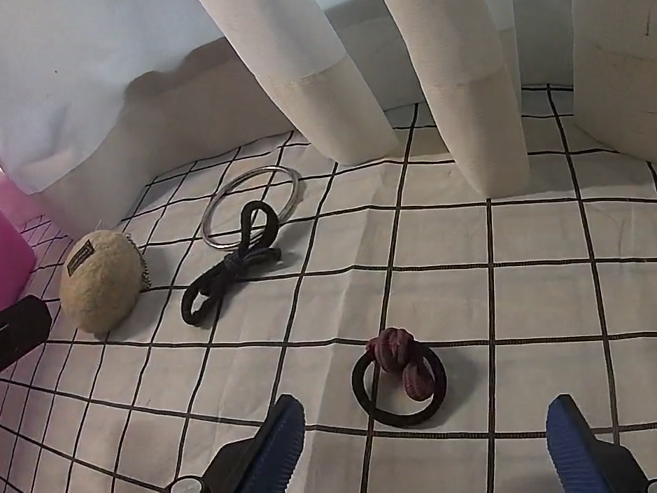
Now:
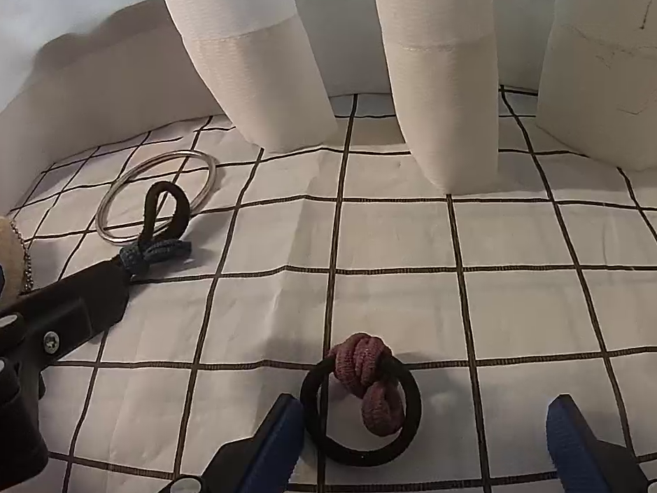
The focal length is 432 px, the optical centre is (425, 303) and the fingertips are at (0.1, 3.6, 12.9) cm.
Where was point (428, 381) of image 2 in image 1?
[456, 358]
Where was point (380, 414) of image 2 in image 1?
[415, 381]
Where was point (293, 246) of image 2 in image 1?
[360, 249]
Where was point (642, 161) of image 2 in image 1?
out of view
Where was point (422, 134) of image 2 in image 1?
[458, 152]
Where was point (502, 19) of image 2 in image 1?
[533, 29]
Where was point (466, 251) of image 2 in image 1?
[497, 249]
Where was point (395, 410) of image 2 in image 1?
[427, 378]
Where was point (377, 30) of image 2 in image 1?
[412, 66]
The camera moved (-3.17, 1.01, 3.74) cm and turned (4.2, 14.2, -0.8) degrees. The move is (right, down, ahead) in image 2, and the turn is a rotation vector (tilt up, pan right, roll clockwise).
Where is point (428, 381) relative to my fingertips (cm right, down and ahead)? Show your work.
Same point in image 1: (456, 358)
Lens distortion: small
Without the rotation = (456, 358) rotated by (-4.2, -14.2, 0.8) degrees = (347, 391)
Parallax in x = 347 - 428 = -81 px
Pixels from centre = 347 - 425 = -78 px
Depth = (focal length · move right - pixels from centre · move ahead) / parallax = (432 · (-3.17) - (-78) · 3.74) / (-81) = (-1369.44 - (-291.72)) / (-81) = -1077.72 / (-81) = 13.3 cm
Right of the camera = (x - centre x) · depth / focal length = (428 - 425) · 13.3 / 432 = 0.1 cm
Down from the camera = (y - centre y) · depth / focal length = (381 - 303) · 13.3 / 432 = 2.4 cm
Offset = (right, down, depth) - fingertips = (0.1, 2.4, 13.3) - (0.1, 3.6, 12.9) = (0.0, -1.2, 0.4) cm
Between the fingers? maybe
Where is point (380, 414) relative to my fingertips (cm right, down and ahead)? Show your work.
Same point in image 1: (415, 381)
Lens distortion: small
Without the rotation = (415, 381) rotated by (-4.2, -14.2, 0.8) degrees = (302, 417)
Parallax in x = 302 - 380 = -78 px
Pixels from centre = 302 - 425 = -123 px
Depth = (focal length · move right - pixels from centre · move ahead) / parallax = (432 · (-3.17) - (-123) · 3.74) / (-78) = (-1369.44 - (-460.02)) / (-78) = -909.42 / (-78) = 11.7 cm
Right of the camera = (x - centre x) · depth / focal length = (380 - 425) · 11.7 / 432 = -1.2 cm
Down from the camera = (y - centre y) · depth / focal length = (414 - 303) · 11.7 / 432 = 3.0 cm
Offset = (right, down, depth) - fingertips = (-1.2, 3.0, 11.7) - (0.1, 3.6, 12.9) = (-1.3, -0.6, -1.2) cm
Between the fingers? yes
